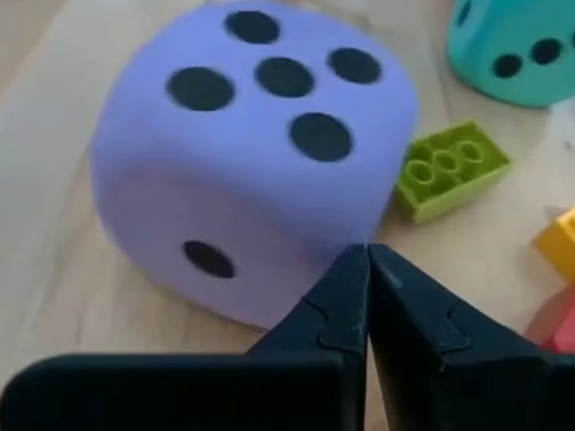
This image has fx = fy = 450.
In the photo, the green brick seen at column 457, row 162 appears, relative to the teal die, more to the left.
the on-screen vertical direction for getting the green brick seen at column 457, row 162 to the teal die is up
